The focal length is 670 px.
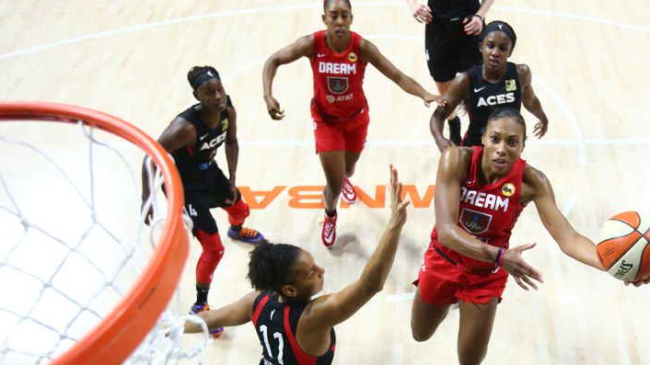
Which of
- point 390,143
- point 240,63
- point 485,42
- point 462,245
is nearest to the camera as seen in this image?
point 462,245

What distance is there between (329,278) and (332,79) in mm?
1319

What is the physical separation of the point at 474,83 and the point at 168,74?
3.69 m

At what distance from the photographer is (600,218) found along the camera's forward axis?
481 centimetres

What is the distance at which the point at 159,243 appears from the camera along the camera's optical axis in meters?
2.02

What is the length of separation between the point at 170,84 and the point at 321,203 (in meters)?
2.37

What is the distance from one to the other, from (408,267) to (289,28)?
3.70 m

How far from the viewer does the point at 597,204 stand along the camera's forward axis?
4.92 meters

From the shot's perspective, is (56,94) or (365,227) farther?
(56,94)

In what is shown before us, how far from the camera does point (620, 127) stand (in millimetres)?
5647

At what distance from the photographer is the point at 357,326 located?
165 inches

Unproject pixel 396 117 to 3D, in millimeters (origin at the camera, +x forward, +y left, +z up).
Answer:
(5977, -634, 581)

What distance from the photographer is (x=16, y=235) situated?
4.98 m

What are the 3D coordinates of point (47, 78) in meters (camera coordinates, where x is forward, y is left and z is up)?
(6.81, 2.79, 1.05)

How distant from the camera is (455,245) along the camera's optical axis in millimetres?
3014

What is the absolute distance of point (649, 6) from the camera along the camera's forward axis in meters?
7.30

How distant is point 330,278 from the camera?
4520 millimetres

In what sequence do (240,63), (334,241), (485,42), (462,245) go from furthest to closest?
(240,63) > (334,241) > (485,42) > (462,245)

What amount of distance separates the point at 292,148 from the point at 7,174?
7.64ft

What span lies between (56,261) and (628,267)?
367cm

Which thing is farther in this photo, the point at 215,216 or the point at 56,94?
the point at 56,94

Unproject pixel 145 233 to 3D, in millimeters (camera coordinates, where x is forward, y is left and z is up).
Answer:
(4949, 1315, -370)
